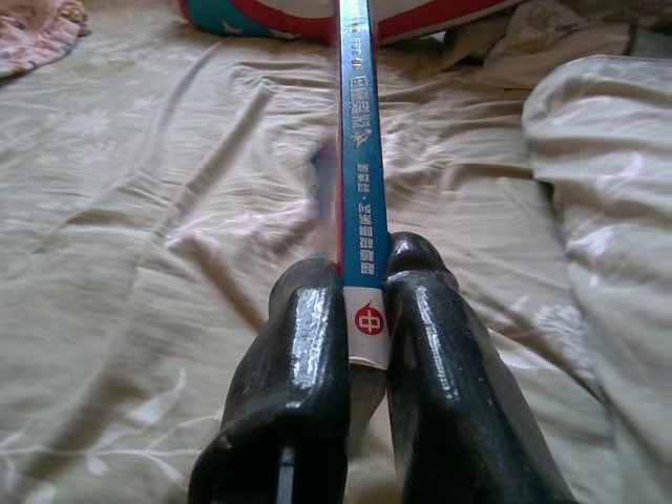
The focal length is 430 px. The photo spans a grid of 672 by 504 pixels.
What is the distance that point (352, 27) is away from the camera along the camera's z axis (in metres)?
0.142

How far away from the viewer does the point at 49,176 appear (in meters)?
0.524

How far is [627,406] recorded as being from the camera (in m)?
0.240

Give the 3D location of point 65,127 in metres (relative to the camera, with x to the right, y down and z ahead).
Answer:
(-0.403, -0.183, 0.634)

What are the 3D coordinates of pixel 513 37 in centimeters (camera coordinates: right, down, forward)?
(31.3, -36.3, 71.4)

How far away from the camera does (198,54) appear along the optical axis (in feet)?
2.884

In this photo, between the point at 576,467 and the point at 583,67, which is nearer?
the point at 576,467

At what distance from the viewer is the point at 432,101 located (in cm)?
68.8

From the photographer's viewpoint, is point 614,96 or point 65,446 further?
point 614,96

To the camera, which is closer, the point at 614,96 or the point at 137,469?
the point at 137,469

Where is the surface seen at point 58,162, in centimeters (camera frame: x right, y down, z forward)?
(-36.0, -11.4, 55.2)

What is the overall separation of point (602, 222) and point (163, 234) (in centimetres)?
39.7

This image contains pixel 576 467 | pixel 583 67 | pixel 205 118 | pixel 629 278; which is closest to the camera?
pixel 576 467

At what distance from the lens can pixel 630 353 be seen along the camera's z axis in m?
0.252

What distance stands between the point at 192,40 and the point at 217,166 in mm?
582

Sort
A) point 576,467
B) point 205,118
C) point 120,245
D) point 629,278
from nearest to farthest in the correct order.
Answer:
point 576,467, point 629,278, point 120,245, point 205,118

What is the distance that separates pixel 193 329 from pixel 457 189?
337 millimetres

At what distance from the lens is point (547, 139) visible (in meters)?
0.469

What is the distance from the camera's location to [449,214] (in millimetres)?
462

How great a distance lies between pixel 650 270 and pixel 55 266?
1.588ft

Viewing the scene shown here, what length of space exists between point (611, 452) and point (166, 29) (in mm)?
1163

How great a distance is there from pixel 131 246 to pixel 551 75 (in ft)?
1.788

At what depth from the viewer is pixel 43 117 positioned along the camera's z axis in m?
0.661
